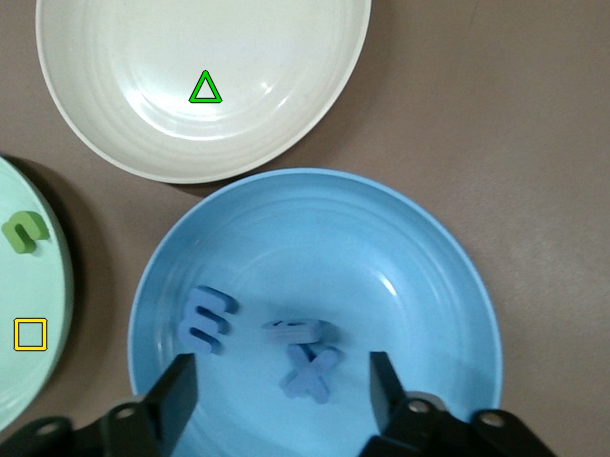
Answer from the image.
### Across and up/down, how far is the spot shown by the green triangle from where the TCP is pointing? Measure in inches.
Shift 2.1 in left and 5.6 in up.

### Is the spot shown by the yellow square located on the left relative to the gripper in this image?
Yes.

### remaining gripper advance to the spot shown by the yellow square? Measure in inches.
Around 3.2 in forward.

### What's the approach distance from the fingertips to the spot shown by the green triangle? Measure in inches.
The spot shown by the green triangle is 3.3 in ahead.

